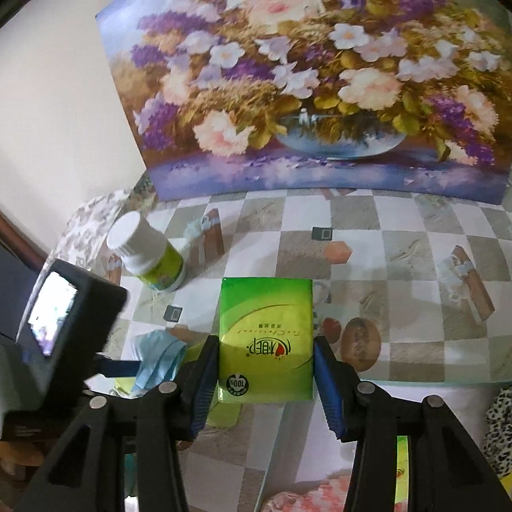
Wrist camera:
<question>how wide the green tissue pack is?</question>
<answer>44 millimeters</answer>
<question>Compute the depth of the floral painting in camera coordinates.</question>
<answer>223 millimeters</answer>
<question>Taking depth into account, what's the distance between the floral painting located at x=314, y=90 and the checked tablecloth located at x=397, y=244?</question>
<answer>210 millimeters</answer>
<question>Which is further off, the green tissue pack or the white-capped bottle?</question>
<answer>the white-capped bottle</answer>
<question>The checked tablecloth — depth?</question>
<answer>251 millimeters</answer>
<question>need distance the green tissue pack located at x=266, y=339 to the white-capped bottle located at x=149, y=252</question>
<answer>186 millimeters</answer>
